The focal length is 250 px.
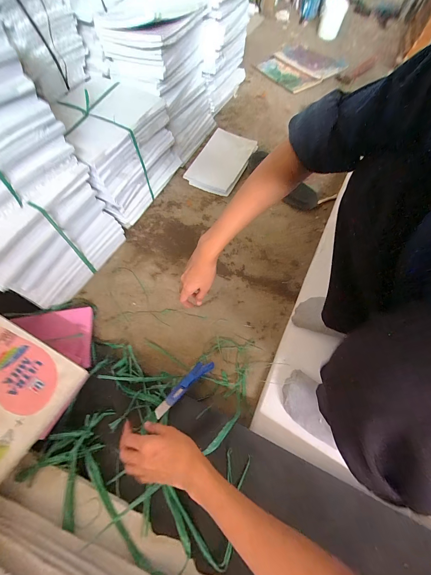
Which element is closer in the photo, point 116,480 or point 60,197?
point 116,480

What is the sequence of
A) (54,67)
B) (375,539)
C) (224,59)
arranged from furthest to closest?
(224,59)
(54,67)
(375,539)

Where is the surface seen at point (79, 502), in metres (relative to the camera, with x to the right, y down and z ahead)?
(-0.213, 0.338, 0.389)

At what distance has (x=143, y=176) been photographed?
67.2cm

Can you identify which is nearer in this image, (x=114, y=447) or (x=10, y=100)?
(x=10, y=100)

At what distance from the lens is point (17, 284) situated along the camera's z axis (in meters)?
0.485

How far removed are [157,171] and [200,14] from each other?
17.51 inches

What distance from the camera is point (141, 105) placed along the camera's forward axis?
0.678 meters

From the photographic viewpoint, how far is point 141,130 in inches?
23.65

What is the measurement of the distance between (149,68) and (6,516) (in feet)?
3.108

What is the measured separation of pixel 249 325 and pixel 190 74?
0.797 m

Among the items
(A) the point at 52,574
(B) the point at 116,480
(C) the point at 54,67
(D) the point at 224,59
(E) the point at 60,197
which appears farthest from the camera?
(D) the point at 224,59

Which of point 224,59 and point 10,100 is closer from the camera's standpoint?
point 10,100

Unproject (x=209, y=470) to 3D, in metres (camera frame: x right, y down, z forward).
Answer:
(-0.007, 0.229, 0.309)

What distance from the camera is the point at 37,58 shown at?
55.8 cm

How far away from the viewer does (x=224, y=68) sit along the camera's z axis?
35.51 inches

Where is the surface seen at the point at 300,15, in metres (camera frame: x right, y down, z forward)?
(0.551, -1.762, 1.604)

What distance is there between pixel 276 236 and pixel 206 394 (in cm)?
47.1

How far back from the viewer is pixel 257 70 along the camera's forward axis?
1144mm

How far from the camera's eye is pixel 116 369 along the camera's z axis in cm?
50.6

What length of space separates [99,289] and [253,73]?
1.206 m

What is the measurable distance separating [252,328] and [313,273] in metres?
0.211

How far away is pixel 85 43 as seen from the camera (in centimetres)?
64.4
